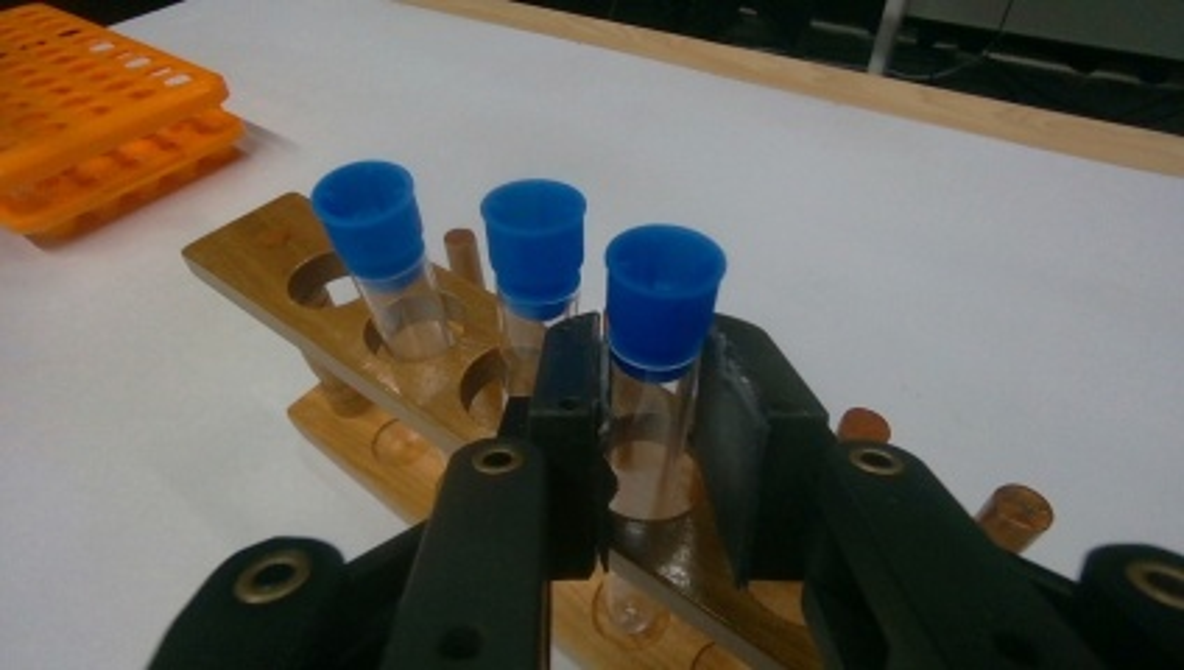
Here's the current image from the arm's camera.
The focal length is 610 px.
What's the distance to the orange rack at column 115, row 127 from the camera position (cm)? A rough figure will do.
30cm
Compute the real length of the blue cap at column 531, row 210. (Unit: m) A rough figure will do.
0.02m
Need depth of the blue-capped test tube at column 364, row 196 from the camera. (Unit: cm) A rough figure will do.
10cm
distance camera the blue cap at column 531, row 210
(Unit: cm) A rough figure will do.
8cm
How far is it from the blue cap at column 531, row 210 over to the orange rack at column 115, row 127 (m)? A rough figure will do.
0.32m
